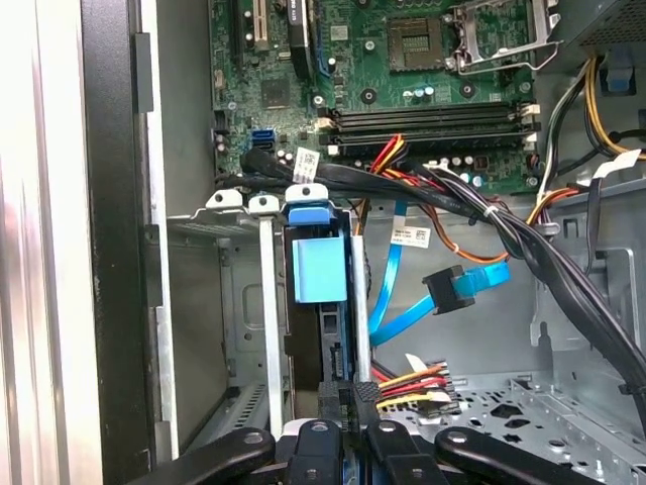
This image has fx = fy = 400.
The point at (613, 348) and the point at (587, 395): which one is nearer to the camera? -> The point at (613, 348).
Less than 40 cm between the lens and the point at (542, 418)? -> Yes.
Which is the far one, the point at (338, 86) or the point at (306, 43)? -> The point at (338, 86).
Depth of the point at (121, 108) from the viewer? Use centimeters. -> 15.0 cm.
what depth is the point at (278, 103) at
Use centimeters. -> 30.6 cm.
